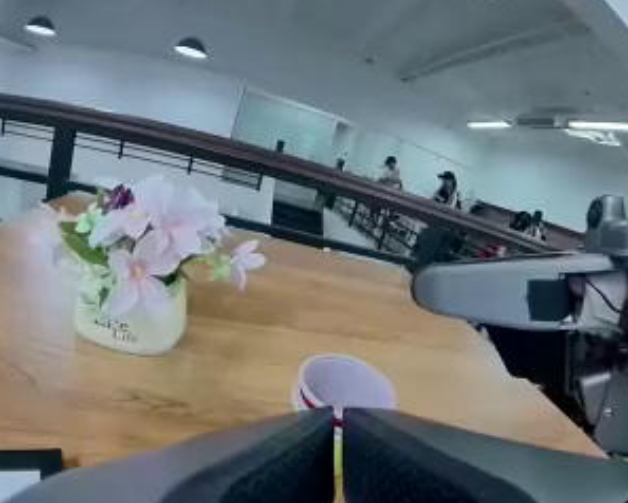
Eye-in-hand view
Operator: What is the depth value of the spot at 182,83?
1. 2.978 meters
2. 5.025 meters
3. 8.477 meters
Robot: 2
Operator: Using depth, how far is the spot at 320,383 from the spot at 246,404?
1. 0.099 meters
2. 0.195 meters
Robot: 1
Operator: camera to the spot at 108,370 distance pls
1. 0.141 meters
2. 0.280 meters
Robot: 2
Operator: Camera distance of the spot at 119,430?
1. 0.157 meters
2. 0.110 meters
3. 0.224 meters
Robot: 3
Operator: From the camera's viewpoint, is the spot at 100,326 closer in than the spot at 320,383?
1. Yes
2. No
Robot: 2
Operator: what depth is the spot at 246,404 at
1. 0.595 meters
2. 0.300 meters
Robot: 2
